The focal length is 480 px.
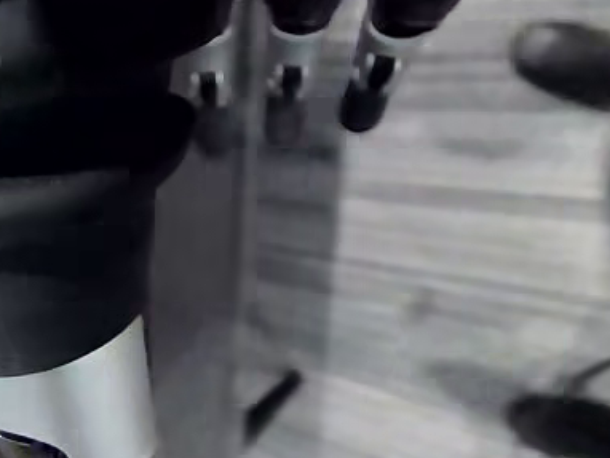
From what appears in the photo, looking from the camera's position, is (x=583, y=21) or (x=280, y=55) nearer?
(x=280, y=55)

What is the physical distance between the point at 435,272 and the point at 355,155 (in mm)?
178

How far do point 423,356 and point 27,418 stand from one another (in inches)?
24.78

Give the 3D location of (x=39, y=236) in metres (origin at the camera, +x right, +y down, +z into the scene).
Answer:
(-0.033, 0.001, 0.057)

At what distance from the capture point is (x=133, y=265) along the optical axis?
0.071m

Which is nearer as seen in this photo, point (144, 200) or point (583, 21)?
point (144, 200)

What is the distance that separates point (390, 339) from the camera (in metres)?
0.669

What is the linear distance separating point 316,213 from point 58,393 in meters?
0.611

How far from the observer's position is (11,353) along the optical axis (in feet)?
0.216

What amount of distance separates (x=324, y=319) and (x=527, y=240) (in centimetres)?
27.7

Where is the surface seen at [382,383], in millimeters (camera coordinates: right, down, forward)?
(101, 207, 684)

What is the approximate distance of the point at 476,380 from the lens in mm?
637

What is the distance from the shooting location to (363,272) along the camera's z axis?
667 millimetres

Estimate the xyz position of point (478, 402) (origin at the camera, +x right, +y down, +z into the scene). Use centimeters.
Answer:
(20.9, 21.2, 64.1)

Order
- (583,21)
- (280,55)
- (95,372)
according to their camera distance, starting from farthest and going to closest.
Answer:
(583,21)
(280,55)
(95,372)

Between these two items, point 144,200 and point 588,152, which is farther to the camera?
point 588,152

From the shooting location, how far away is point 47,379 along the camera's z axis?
7.1 cm

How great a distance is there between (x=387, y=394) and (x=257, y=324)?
20.5cm

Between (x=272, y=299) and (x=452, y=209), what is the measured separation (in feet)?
0.939

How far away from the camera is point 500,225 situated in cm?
59.3

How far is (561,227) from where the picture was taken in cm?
57.0

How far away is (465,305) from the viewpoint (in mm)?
625

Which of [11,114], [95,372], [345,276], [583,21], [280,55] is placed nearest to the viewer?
[11,114]
